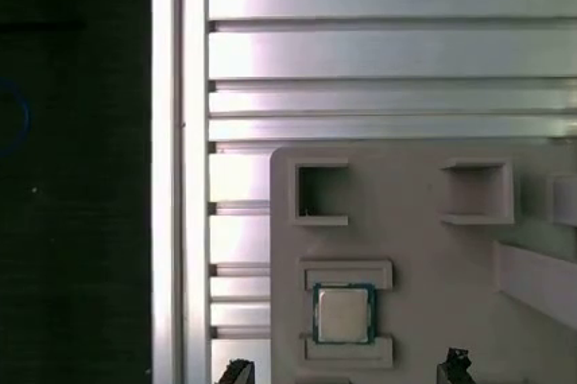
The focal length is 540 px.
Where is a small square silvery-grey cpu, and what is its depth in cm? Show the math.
Location: (344, 310)
Endpoints: (314, 313), (374, 313)
Span in pixels = 374 - 314 = 60 px
Real span ≈ 3.6 cm
Depth = focal length * real span / span in pixels = 540 * 3.6 / 60 = 32.4 cm
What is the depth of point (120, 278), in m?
1.209
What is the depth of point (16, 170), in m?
1.221
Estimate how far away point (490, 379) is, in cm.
33.7
